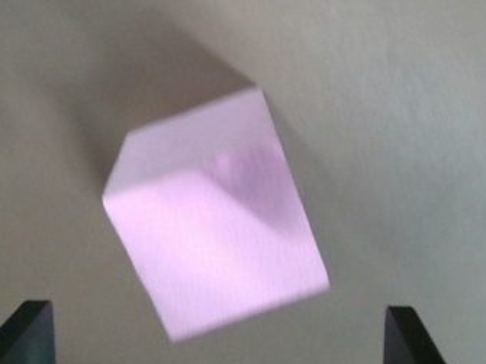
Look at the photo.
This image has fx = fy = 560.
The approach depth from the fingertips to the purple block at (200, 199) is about 1.9 cm.
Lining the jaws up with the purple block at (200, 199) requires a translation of 0.7 cm left and 3.6 cm up.
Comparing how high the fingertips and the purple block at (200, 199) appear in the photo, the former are lower.
